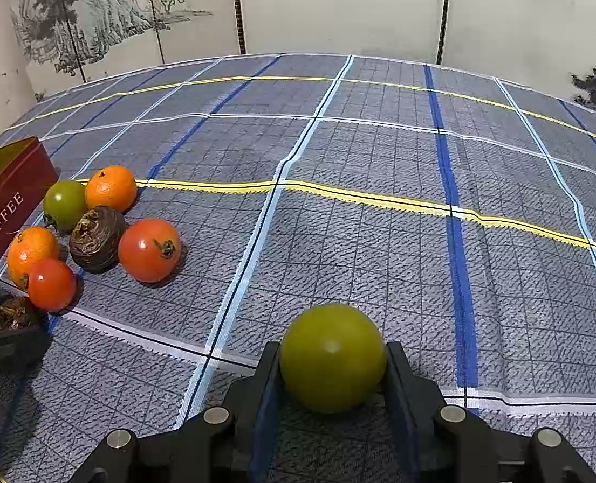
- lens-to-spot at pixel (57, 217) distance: 7.0 in
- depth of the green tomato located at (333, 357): 3.6 in
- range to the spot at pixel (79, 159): 11.0 in
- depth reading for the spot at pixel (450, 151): 8.6 in
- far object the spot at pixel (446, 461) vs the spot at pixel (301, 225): The spot at pixel (301, 225)
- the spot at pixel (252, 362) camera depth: 4.9 in
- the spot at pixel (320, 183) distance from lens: 7.8 in
